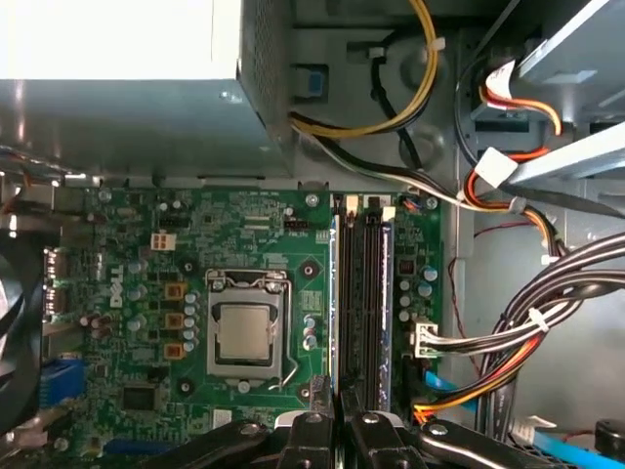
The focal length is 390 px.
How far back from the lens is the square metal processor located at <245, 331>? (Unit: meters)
Maybe 0.234 meters.
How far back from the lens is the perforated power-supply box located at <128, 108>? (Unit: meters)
Maybe 0.124 meters.
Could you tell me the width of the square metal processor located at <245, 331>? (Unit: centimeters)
About 3.2 centimeters across.
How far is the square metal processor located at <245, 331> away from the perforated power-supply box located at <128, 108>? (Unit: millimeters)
Estimated: 148 millimeters.
